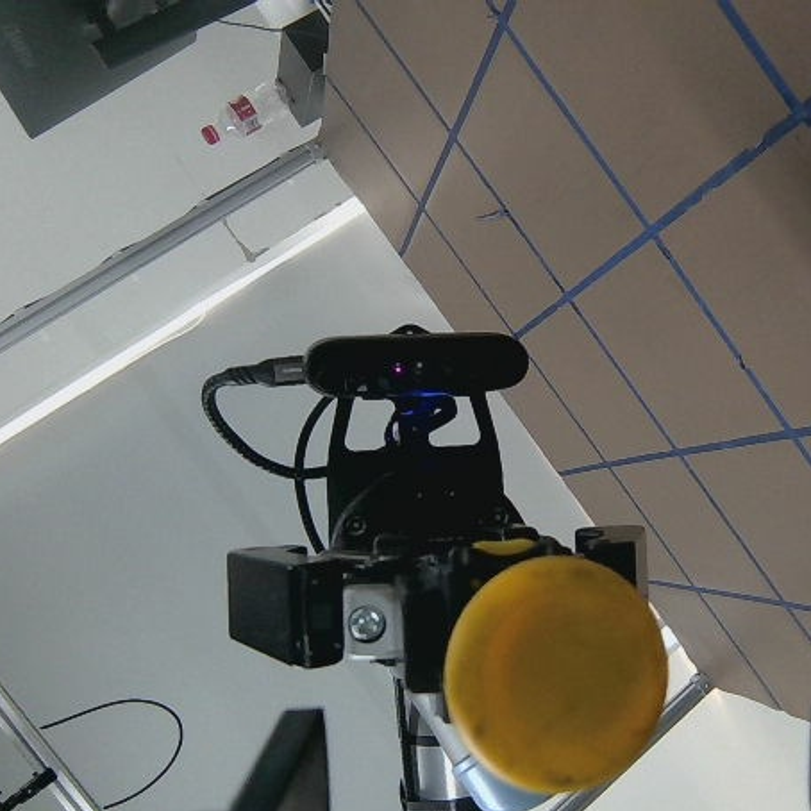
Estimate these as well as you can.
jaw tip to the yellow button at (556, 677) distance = 29 mm
